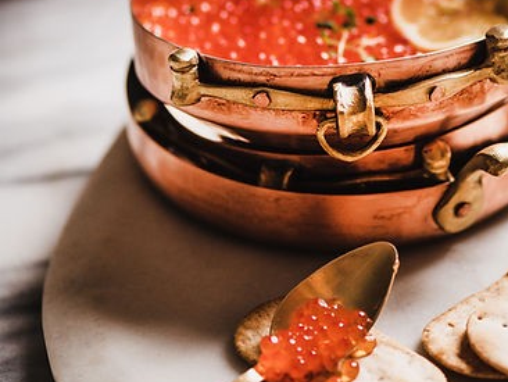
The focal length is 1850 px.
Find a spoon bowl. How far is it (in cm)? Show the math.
Pixel: (346, 282)
Opposite edges: (272, 317), (397, 261)
Size in the image = √((397 − 272)² + (317 − 261)²) = 137 px
Physical size ≈ 3.6 cm
Depth = focal length × physical size / size in the image = 1850 × 3.6 / 137 = 48.6 cm
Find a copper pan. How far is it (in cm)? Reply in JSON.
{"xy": [349, 199], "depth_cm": 50.0}
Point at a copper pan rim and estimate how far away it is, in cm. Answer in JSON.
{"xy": [387, 78], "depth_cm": 49.1}
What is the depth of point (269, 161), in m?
0.502
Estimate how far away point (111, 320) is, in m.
0.495
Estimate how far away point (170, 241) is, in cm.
52.4
